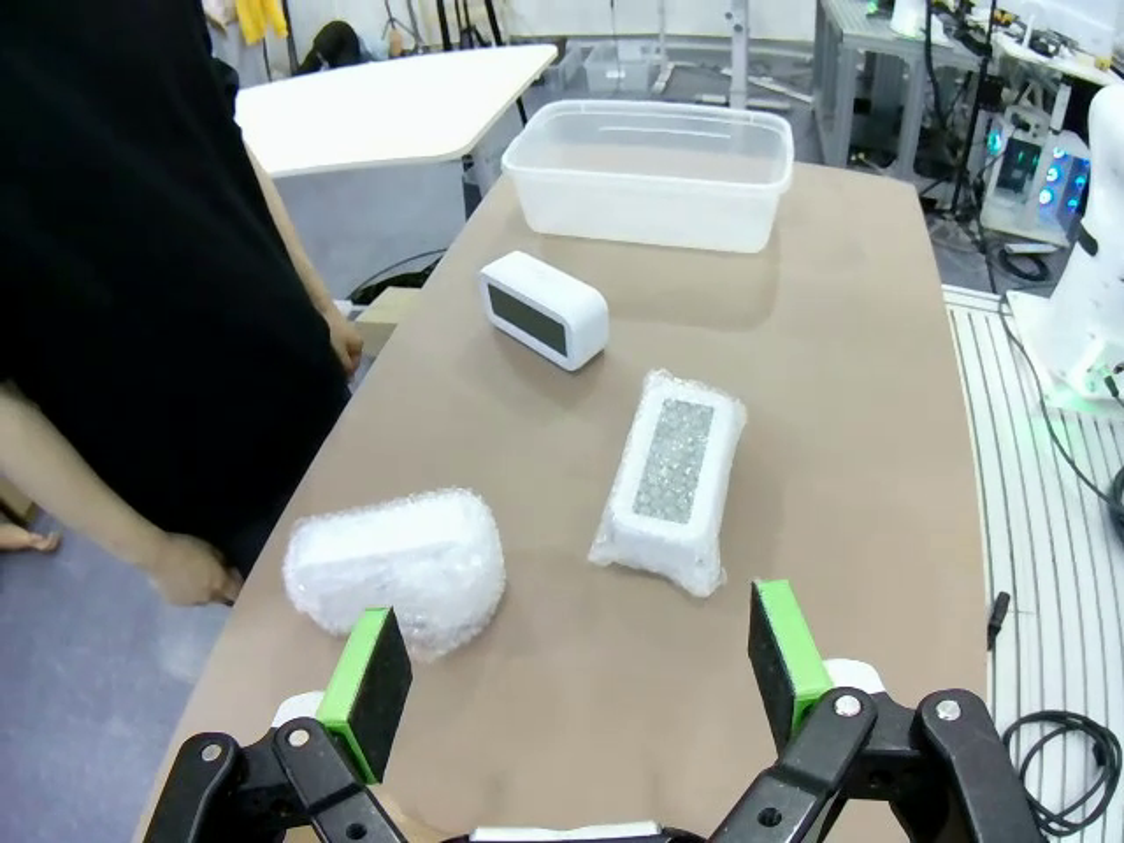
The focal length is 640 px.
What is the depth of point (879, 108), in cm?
231.6
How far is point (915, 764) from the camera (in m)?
0.08
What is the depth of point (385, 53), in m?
3.78
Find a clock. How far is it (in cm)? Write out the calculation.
Location: (540, 306)
Opposite edges: (483, 270), (605, 344)
Span in the image = sqrt((605 - 483)^2 + (344 - 270)^2) = 143 px
Real span: about 13.9 cm
Depth = focal length * real span / span in the image = 640 * 13.9 / 143 = 62.2 cm
